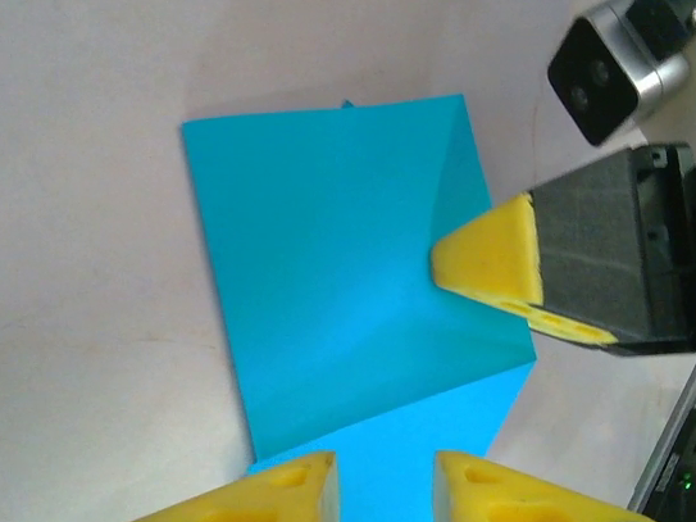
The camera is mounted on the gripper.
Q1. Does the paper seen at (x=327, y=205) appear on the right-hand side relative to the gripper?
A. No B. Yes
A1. A.

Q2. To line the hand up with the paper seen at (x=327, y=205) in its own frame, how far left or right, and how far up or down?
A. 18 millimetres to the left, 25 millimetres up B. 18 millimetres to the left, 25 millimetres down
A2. A.

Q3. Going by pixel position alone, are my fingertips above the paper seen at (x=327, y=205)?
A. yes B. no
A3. B.

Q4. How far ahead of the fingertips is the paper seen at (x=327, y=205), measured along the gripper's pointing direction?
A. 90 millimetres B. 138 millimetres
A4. A.

